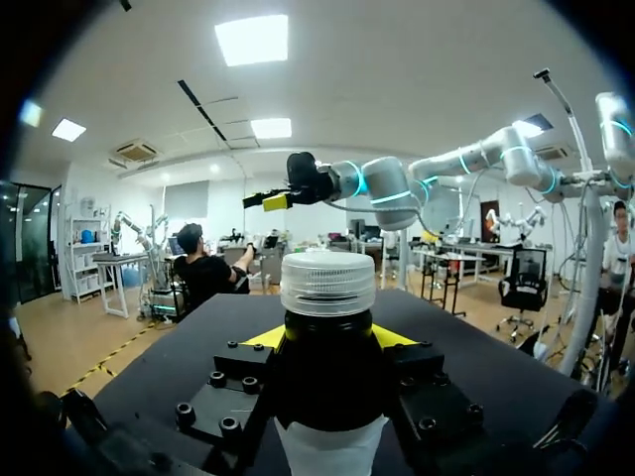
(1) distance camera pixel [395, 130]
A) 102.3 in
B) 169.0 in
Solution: A)
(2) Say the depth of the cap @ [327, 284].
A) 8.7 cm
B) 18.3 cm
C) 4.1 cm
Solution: A)
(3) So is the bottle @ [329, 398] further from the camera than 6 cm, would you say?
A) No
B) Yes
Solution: B)
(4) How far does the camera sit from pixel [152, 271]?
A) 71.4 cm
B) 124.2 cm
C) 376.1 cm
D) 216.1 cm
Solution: D)
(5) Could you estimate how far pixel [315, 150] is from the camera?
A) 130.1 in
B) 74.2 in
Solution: A)
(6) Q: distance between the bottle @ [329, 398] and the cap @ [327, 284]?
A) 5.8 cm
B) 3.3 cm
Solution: A)
